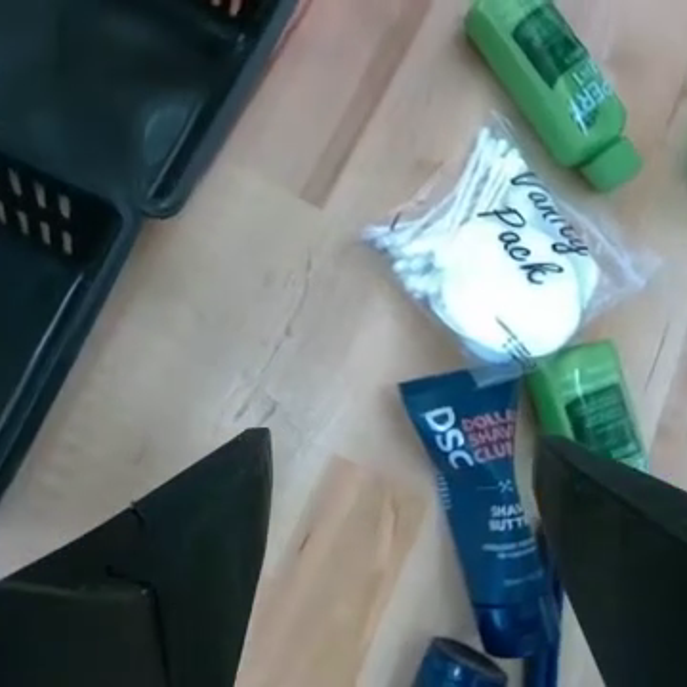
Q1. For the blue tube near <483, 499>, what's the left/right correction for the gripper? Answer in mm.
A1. 36 mm right

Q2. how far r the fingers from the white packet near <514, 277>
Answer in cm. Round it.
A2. 14 cm

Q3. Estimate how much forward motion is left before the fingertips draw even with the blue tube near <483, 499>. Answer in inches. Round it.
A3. 3 in

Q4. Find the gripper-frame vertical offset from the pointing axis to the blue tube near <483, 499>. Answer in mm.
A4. 66 mm down

